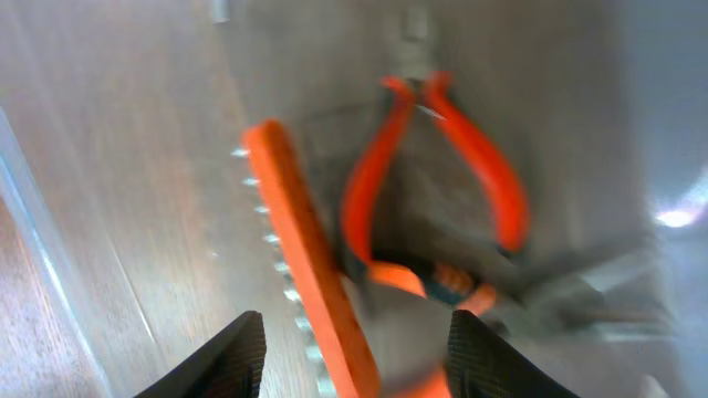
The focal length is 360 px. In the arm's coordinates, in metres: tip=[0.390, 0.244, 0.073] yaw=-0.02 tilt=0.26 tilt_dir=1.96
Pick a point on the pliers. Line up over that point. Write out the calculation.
Pliers: at (444, 282)
Where the gripper would land: (365, 254)
Error right in the picture ~ 0.034 m
Error up in the picture ~ -0.011 m
Picture right, in the arm's axes = (cos(yaw), sin(yaw)) = (cos(-0.02), sin(-0.02)) = (1.000, -0.020)
Picture up, in the arm's axes = (-sin(yaw), cos(yaw)) = (0.020, 1.000)
Move = error right * picture right + error up * picture up = 0.034 * (1.000, -0.020) + (-0.011) * (0.020, 1.000) = (0.034, -0.012) m
New position = tip + move = (0.390, 0.244) + (0.034, -0.012) = (0.424, 0.232) m
Distance to move = sqrt(0.034**2 + (-0.012)**2) = 0.036 m
Lined up already (within 0.02 m)? 0.036 >= 0.02, so no
